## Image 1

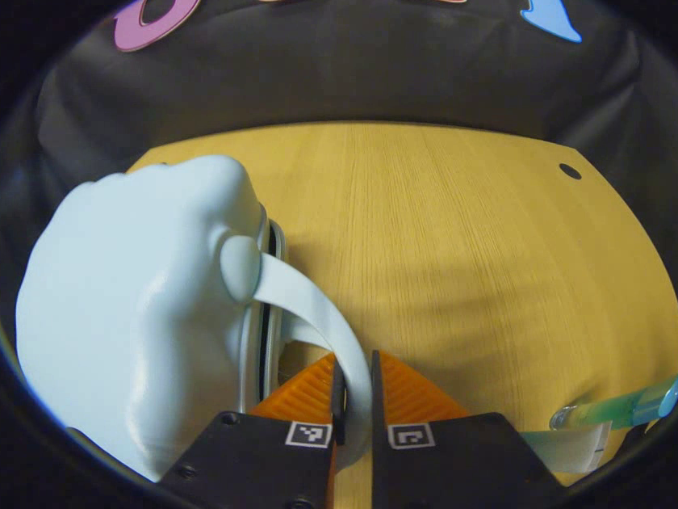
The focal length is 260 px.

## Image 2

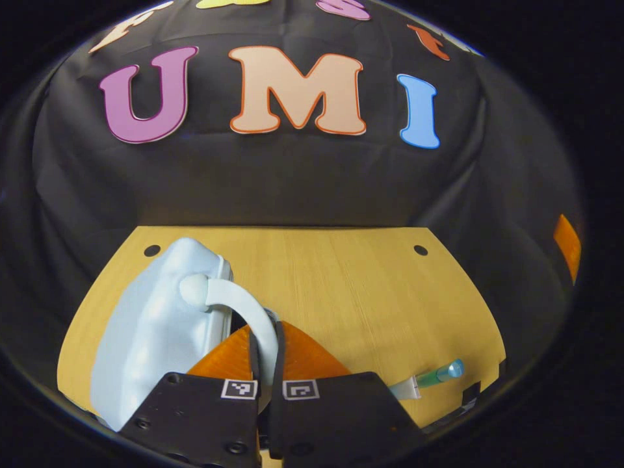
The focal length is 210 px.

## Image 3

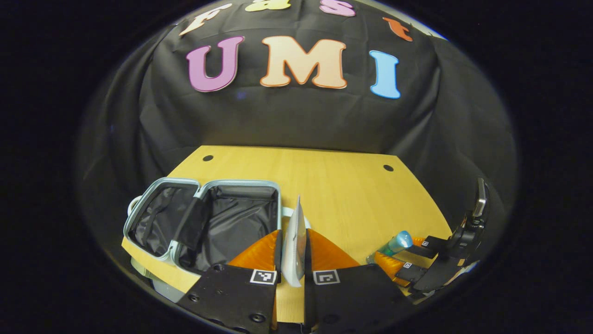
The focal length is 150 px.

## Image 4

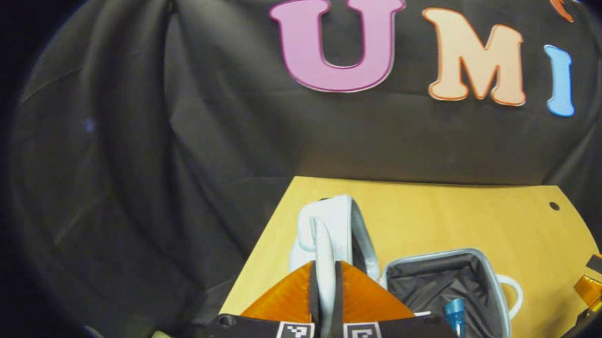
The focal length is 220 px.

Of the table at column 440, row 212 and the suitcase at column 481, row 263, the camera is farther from the table.
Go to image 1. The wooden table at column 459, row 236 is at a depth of 25 centimetres.
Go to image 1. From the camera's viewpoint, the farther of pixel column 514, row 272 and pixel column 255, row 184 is pixel column 255, row 184.
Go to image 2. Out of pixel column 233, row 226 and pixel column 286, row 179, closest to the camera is pixel column 286, row 179.
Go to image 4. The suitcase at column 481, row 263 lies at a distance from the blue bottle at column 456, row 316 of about 14 centimetres.
